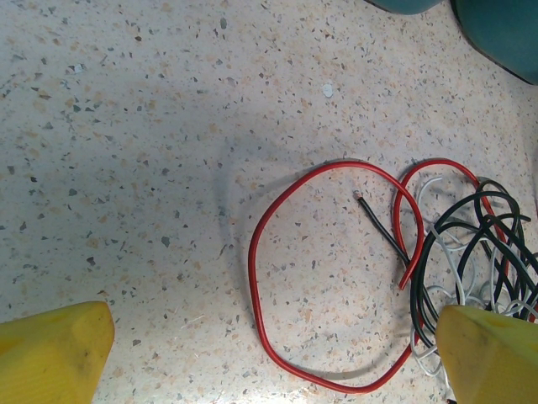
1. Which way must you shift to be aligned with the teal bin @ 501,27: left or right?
right
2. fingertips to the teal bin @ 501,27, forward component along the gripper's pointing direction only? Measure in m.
0.183 meters
